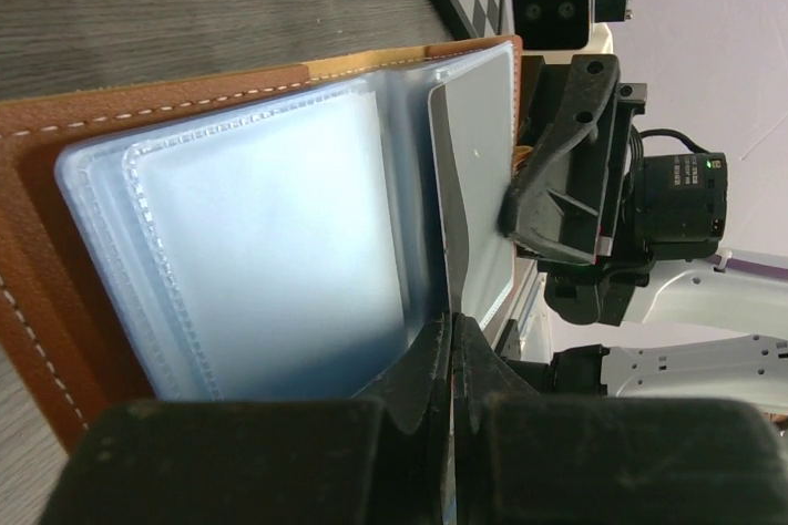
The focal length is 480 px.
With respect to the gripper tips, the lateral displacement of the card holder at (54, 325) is 64 mm to the left.
